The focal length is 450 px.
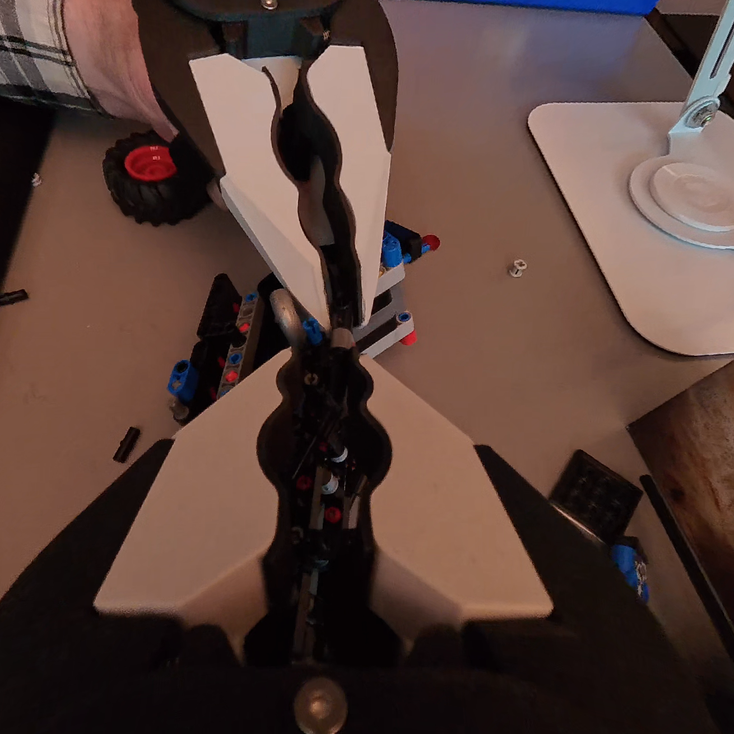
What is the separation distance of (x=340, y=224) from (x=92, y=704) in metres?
0.153

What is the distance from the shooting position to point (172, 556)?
0.214 feet

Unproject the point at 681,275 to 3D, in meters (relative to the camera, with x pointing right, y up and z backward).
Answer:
(0.182, 0.052, -0.293)

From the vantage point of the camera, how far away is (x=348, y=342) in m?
0.150

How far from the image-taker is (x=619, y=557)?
0.182m

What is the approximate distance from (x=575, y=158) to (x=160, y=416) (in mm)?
323

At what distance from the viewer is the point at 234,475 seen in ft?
0.267

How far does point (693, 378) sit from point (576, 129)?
8.14 inches

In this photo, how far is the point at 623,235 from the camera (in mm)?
306

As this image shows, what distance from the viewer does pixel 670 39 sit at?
46.1 centimetres

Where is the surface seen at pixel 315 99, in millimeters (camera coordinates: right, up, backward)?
(-21, 94, -166)

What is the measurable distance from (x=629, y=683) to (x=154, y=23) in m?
0.208

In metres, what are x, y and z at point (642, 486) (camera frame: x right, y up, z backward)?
(0.125, -0.057, -0.220)

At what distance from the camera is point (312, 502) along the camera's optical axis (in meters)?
0.125

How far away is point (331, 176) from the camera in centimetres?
16.8

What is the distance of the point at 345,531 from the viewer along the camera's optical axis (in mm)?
129
